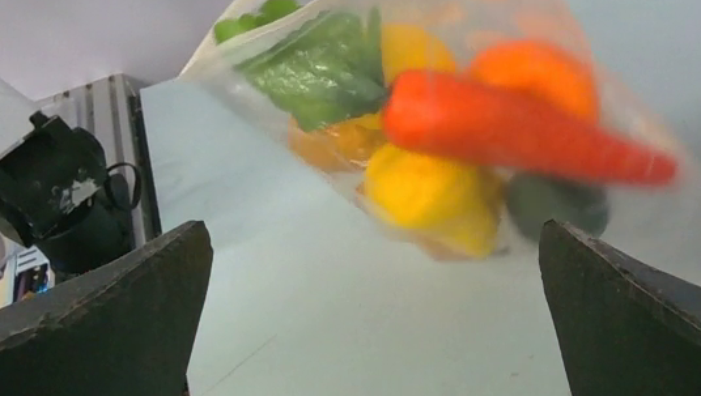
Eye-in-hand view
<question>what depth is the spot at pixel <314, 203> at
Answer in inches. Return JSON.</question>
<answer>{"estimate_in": 21}</answer>
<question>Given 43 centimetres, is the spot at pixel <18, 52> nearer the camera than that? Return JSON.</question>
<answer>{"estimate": false}</answer>
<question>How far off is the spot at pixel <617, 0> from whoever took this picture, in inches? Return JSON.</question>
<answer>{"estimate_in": 27}</answer>
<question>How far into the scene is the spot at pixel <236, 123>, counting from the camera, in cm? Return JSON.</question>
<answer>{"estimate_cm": 64}</answer>
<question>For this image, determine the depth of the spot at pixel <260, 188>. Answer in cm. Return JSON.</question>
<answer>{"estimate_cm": 56}</answer>
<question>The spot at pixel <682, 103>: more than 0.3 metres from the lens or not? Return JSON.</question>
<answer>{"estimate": true}</answer>
